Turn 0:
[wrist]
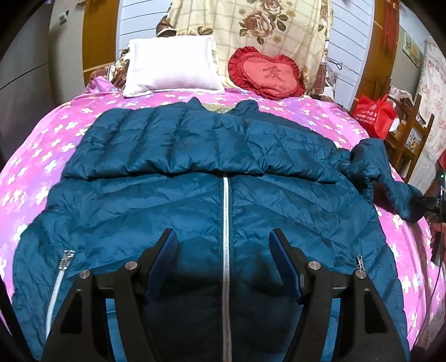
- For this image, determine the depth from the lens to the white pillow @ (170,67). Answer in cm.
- approximately 55.0 centimeters
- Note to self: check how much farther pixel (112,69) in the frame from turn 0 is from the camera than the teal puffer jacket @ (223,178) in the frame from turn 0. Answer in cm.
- approximately 37.4 centimeters
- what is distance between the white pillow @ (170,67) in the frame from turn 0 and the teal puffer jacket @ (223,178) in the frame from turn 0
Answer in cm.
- approximately 61.3 centimeters
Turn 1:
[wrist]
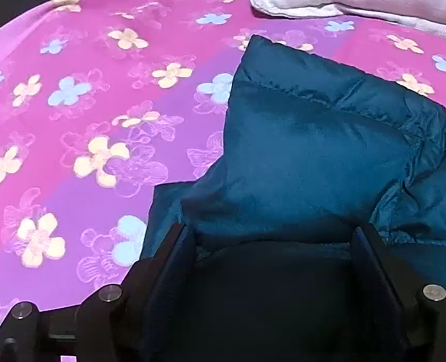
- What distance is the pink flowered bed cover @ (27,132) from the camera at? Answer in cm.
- approximately 24.3 centimeters
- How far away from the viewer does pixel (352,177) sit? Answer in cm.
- approximately 11.5 centimeters
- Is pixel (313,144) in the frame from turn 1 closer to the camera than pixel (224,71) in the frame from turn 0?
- yes
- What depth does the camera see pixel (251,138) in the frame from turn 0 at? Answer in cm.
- approximately 28.5 centimeters
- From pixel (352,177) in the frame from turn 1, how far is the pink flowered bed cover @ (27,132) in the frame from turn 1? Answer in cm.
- approximately 25.9 centimeters
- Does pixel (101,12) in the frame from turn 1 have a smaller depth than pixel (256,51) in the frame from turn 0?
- yes
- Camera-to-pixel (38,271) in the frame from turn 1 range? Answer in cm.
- approximately 16.5 centimeters
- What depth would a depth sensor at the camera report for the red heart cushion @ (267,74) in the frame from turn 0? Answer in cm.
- approximately 75.8 centimeters
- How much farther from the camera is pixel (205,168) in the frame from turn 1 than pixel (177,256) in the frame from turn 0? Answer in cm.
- 6.3 centimeters
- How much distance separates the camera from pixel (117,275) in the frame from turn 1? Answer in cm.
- approximately 16.2 centimeters
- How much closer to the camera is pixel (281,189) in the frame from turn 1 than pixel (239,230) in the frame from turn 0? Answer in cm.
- 6.2 centimeters
